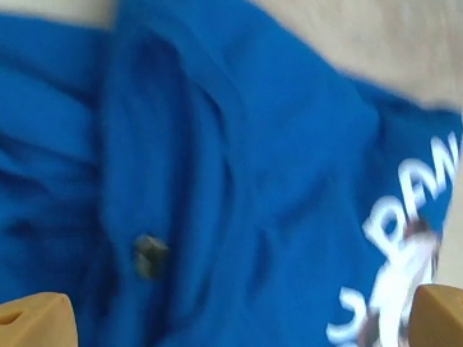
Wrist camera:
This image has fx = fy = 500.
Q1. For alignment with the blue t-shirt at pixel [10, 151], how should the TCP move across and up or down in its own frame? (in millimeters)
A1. Shift 90 mm to the left and 22 mm down.

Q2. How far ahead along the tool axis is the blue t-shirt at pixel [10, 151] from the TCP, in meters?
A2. 0.104 m from the fingertips.

